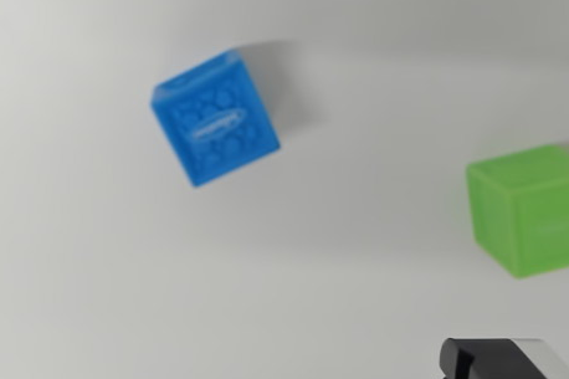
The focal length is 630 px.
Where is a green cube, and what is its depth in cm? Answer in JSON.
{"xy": [531, 195], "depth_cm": 35.2}
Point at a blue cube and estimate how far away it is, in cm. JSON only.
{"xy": [210, 112], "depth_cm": 33.4}
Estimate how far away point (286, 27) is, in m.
0.370
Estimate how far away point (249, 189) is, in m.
0.401
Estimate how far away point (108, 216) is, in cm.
40.5
